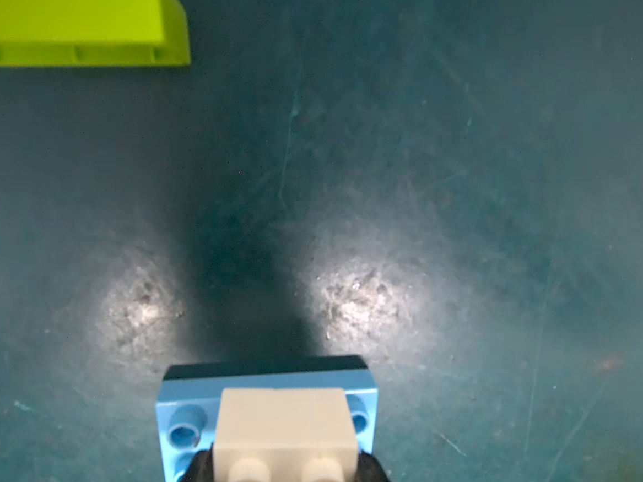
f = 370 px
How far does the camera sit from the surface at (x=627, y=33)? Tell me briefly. 9.7 centimetres from the camera.
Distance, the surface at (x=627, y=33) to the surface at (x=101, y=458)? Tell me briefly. My estimate is 17.5 centimetres.
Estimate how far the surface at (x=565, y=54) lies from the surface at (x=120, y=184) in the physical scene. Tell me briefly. The distance is about 10.8 centimetres.
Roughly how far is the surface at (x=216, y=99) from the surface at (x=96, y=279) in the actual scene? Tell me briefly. About 5.1 centimetres.
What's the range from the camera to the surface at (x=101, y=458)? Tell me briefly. Somewhere near 10.3 centimetres.
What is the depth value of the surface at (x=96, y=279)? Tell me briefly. The camera is 8.8 centimetres from the surface at (x=96, y=279).
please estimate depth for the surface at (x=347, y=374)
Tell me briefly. Roughly 10.6 centimetres from the viewpoint.
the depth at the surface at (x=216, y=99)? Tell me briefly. Maybe 8.3 centimetres.
